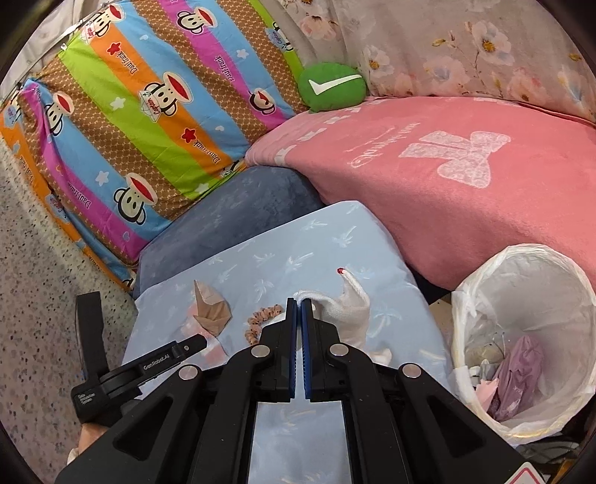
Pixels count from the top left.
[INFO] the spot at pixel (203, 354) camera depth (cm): 33.8
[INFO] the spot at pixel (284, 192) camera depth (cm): 77.3
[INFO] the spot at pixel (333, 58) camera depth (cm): 90.6
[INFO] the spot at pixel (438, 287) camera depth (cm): 44.2
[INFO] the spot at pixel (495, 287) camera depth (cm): 24.5
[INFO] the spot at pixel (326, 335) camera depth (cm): 9.5
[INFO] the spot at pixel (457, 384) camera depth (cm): 15.6
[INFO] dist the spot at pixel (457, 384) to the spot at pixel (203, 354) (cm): 36.8
